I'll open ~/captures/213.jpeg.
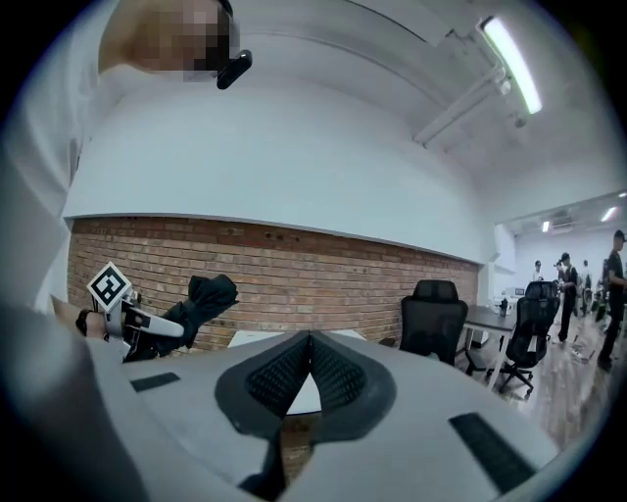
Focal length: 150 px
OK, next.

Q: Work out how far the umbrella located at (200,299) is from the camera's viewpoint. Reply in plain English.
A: 9.9 inches or so.
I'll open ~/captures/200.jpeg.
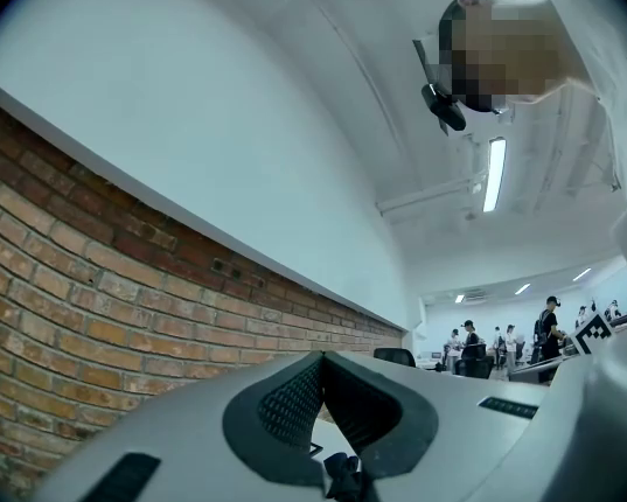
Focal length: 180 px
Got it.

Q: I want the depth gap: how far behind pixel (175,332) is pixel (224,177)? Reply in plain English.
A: By about 4.1 inches.
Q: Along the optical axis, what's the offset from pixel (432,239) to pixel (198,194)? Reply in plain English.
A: I'd say -101.4 inches.
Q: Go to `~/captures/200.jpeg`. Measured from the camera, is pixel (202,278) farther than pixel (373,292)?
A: no
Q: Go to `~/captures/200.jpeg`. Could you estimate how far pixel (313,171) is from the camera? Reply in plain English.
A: The depth is 37.9 inches.
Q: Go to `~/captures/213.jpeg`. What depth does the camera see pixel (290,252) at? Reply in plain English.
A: Maybe 37.4 inches.
